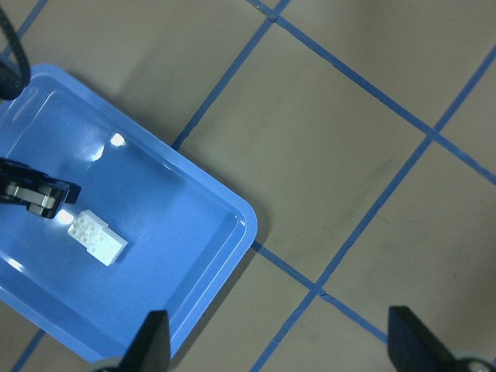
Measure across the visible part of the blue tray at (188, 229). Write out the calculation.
Real size ≈ 26.4 cm
Opposite edges: (25, 316), (154, 136)
Apparent size = √((154 - 25)² + (316 - 136)²) = 221 px
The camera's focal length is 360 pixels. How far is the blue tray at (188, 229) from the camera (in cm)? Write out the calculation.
Distance from the camera = focal length × real size / apparent size = 360 × 26.4 / 221 = 43.0 cm
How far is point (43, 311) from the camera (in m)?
0.430
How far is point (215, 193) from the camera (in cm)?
41.3
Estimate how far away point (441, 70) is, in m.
0.429
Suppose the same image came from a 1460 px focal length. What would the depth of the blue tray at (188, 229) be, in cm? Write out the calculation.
Distance from the camera = focal length × real size / apparent size = 1460 × 26.4 / 221 = 174.4 cm
